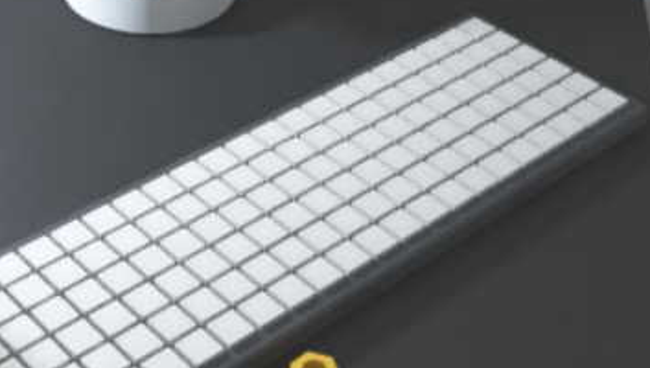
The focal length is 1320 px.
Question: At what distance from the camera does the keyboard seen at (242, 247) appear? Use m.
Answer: 0.642

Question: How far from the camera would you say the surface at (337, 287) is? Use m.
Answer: 0.631

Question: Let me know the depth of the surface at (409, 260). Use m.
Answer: 0.653

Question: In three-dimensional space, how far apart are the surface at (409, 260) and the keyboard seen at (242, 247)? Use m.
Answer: 0.082

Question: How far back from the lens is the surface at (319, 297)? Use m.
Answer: 0.625

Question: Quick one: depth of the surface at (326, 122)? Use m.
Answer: 0.727

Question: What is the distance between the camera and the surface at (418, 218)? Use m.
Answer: 0.673

